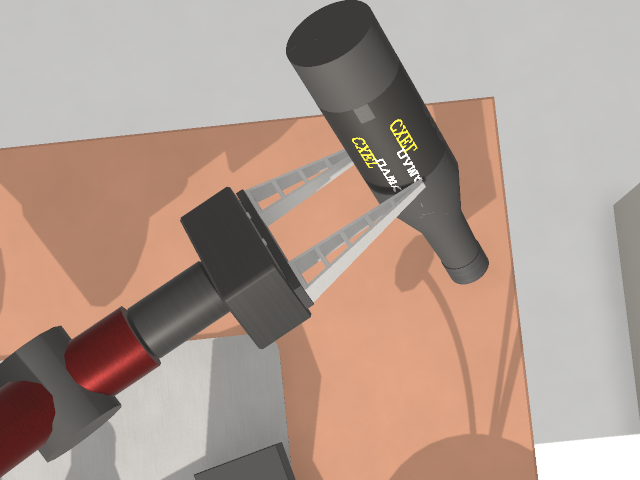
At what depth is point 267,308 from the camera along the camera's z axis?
97.0cm

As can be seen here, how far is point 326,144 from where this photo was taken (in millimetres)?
1126

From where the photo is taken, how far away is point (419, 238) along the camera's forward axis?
1116 millimetres

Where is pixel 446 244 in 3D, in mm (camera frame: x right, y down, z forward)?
(87, 3, 1044)

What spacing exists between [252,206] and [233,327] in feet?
0.391

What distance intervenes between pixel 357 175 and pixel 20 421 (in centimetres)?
31.8

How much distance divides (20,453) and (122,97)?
1094 mm

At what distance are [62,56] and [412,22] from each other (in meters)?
0.468

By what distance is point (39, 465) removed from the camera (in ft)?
3.620

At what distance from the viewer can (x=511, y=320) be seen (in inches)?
43.58

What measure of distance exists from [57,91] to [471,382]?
105.6 centimetres

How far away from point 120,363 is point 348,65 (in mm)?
249

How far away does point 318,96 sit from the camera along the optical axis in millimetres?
944

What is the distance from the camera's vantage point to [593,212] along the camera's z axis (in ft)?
6.441

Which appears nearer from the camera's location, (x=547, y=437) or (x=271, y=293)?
(x=271, y=293)

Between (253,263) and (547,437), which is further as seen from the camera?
(547,437)

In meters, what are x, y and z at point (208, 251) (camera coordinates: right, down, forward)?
(-0.073, 0.008, 0.993)

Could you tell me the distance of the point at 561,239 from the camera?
77.19 inches

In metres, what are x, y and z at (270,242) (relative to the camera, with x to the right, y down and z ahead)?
(-0.033, 0.002, 0.999)

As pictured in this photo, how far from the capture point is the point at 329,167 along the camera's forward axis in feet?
3.392
